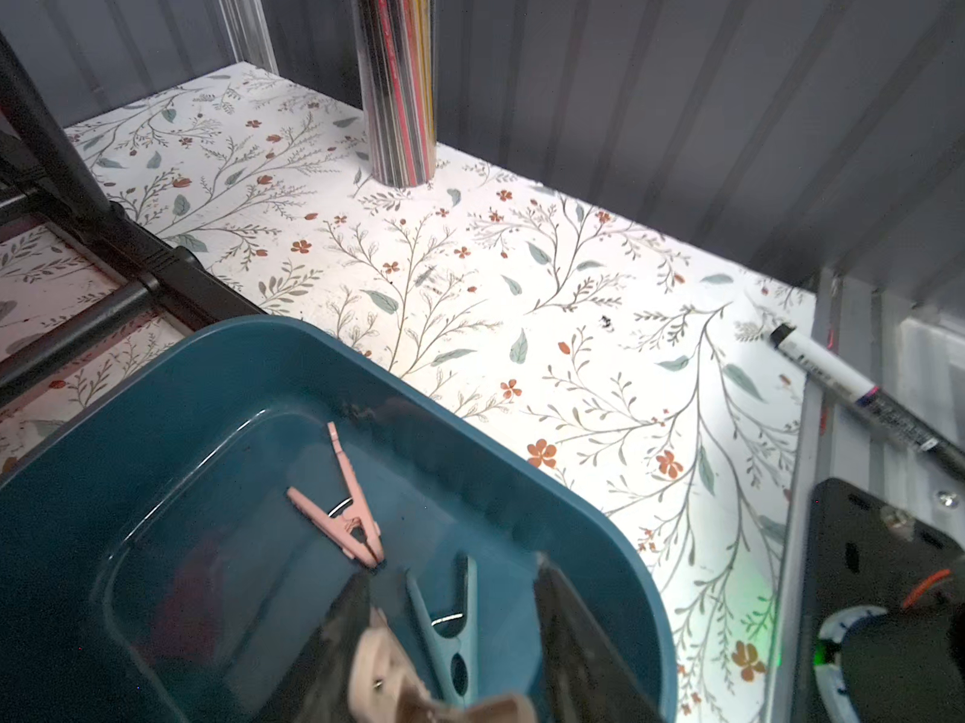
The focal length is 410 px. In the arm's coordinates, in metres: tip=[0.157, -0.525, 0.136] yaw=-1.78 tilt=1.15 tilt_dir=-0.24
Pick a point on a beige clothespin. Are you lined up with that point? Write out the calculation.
Beige clothespin: pixel (376, 663)
Going straight down, the gripper lands at: (439, 645)
Error right in the image ≈ -0.017 m
Error up in the image ≈ -0.014 m
Image right, in the arm's axes = (cos(yaw), sin(yaw)) = (cos(-1.78), sin(-1.78)) = (-0.208, -0.978)
Image up, in the arm's axes = (-sin(yaw), cos(yaw)) = (0.978, -0.208)
Move = error right · image right + error up · image up = -0.017 · (-0.208, -0.978) + (-0.014) · (0.978, -0.208) = (-0.010, 0.020) m
Goal = tip + move = (0.157, -0.525) + (-0.010, 0.020) = (0.147, -0.505) m
Length of the move = √((-0.010)² + 0.020²) = 0.022 m
Lined up (within 0.02 m)? 0.022 ≥ 0.02, so no
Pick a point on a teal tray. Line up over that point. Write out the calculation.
Teal tray: pixel (502, 456)
Going straight down, the gripper lands at: (439, 645)
Error right in the image ≈ 0.024 m
Error up in the image ≈ 0.059 m
Image right, in the arm's axes = (cos(yaw), sin(yaw)) = (cos(-1.78), sin(-1.78)) = (-0.208, -0.978)
Image up, in the arm's axes = (-sin(yaw), cos(yaw)) = (0.978, -0.208)
Move = error right · image right + error up · image up = 0.024 · (-0.208, -0.978) + 0.059 · (0.978, -0.208) = (0.053, -0.036) m
Goal = tip + move = (0.157, -0.525) + (0.053, -0.036) = (0.210, -0.561) m
Length of the move = √(0.053² + (-0.036)²) = 0.064 m
Lined up before the move (within 0.02 m)? 0.064 ≥ 0.02, so no
